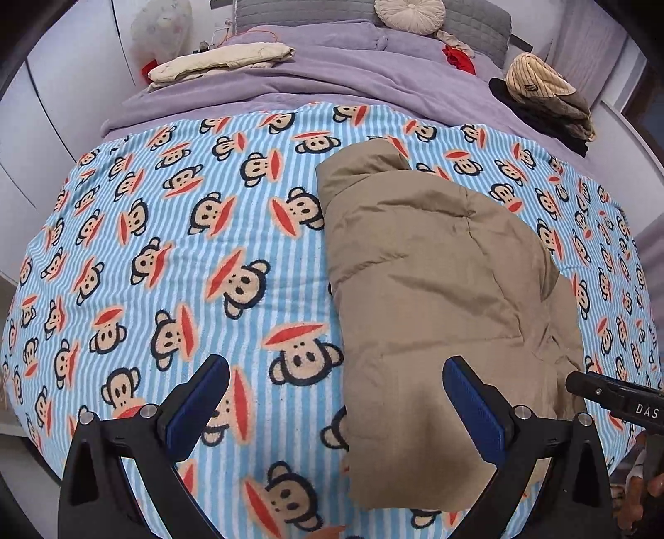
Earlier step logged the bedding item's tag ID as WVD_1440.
How do the spot at (x=451, y=141) and the spot at (x=176, y=326) compare, which is closer to the camera? -> The spot at (x=176, y=326).
Distance, the monkey-print blanket at (x=165, y=248) to the purple duvet at (x=332, y=74)? Report lengths in centimeters. Don't use digits. -> Fifty-one centimetres.
Work out how far the monkey-print blanket at (x=165, y=248) is from the camera's viewpoint. Report lengths in centimeters. Don't use digits. -> Thirty centimetres.
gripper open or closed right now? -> The gripper is open, with a wide gap between its jaws.
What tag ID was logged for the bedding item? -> WVD_1440
what is distance of the purple duvet at (x=332, y=74) to the camera
Report lengths in centimeters. Don't use digits. -> Forty-four centimetres.
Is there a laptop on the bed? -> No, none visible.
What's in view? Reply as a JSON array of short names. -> ["monkey-print blanket", "brown folded fabric item", "purple bedding", "round cushion", "grey headboard", "cream folded cloth", "red cloth", "black cloth", "striped tan cloth", "white cabinets", "curtain", "gripper"]
